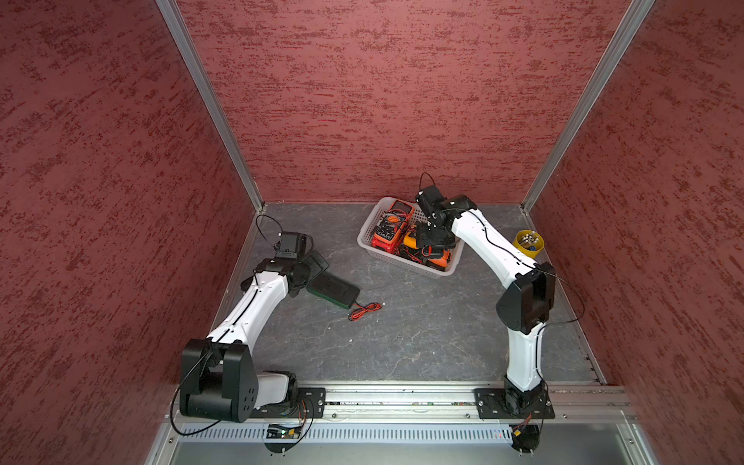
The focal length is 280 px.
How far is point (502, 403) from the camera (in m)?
0.747
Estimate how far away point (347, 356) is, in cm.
83.3
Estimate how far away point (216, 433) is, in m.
0.713
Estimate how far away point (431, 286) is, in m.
0.982
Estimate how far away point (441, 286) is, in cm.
98.2
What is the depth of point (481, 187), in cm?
119.6
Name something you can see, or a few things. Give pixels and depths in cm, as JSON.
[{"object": "green black multimeter face down", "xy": [343, 293], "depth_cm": 92.8}, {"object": "aluminium front rail", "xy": [345, 403], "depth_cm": 76.7}]
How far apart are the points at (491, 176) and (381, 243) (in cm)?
55.8
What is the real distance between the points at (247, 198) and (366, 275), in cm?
62.8
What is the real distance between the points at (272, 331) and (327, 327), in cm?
17.0
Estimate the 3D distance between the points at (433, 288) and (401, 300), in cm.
12.3
